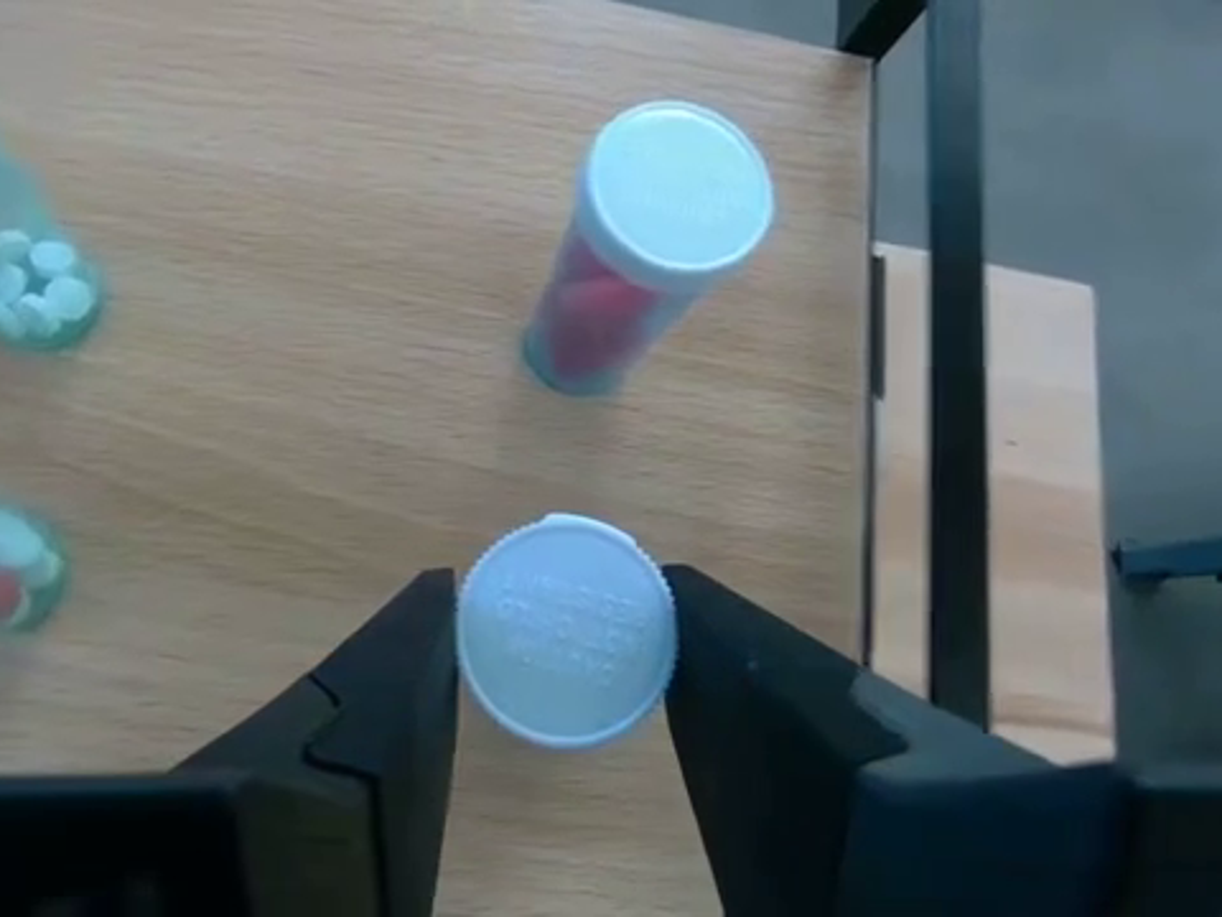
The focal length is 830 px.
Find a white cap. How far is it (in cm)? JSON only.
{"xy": [566, 612], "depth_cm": 9.7}
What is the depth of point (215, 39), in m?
0.179
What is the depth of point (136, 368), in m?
0.160
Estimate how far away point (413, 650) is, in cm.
7.9
